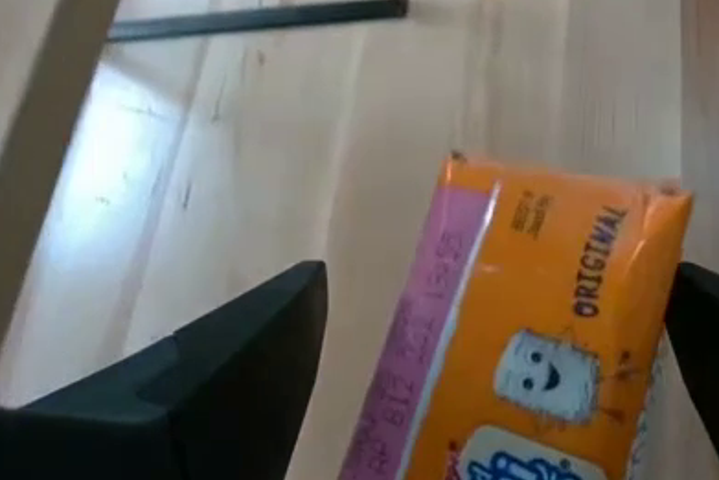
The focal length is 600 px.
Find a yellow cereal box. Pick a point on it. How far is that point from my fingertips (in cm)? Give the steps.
Where the fingertips would meet: pixel (504, 291), depth ≈ 11.0 cm
Yellow cereal box: pixel (495, 431), depth ≈ 8.5 cm
Forward = object depth - fingertip depth = 8.5 - 11.0 = -2.5 cm
Right of the fingertips ≈ -0.3 cm
Down from the fingertips ≈ 1.6 cm
Straight-line distance = √(forward² + right² + down²) = √((-2.5)² + (-0.3)² + 1.6²) = 3.0 cm
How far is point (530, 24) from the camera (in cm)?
25.1
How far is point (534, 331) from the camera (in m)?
0.087
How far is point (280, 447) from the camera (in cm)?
8.5
